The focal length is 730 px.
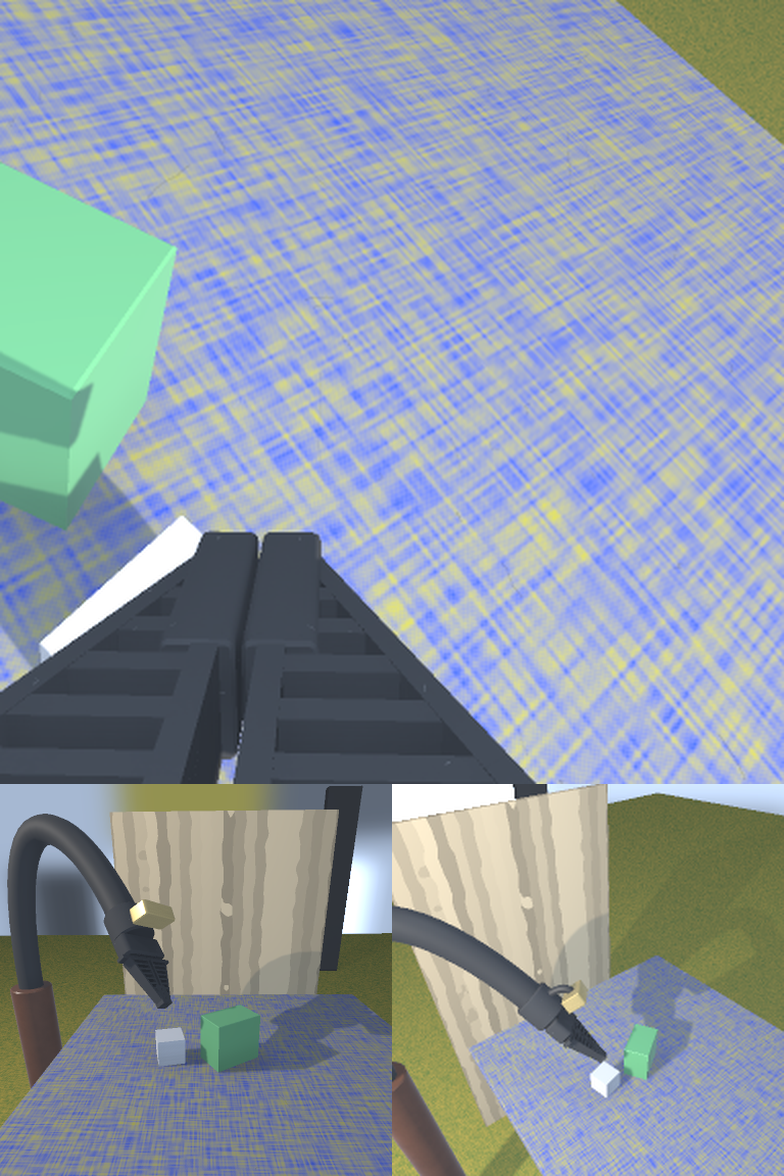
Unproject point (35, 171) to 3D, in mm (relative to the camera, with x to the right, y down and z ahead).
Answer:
(-128, -80, 252)

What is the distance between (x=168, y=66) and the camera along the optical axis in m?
0.308

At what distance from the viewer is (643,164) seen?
403 mm

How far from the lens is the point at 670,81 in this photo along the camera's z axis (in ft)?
1.530

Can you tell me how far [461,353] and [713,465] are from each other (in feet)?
0.355

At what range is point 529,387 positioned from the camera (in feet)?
0.941

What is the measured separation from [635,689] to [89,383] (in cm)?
18.8

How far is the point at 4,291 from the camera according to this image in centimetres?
14.3

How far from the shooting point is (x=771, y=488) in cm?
30.7

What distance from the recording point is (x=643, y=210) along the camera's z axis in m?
0.380

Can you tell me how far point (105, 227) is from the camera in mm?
161

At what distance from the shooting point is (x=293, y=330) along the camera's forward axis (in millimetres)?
259

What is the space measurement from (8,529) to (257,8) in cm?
28.2

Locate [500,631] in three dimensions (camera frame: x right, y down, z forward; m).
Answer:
(0.032, 0.073, 0.228)

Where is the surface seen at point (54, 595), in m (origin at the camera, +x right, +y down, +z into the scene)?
(-0.088, 0.053, 0.183)
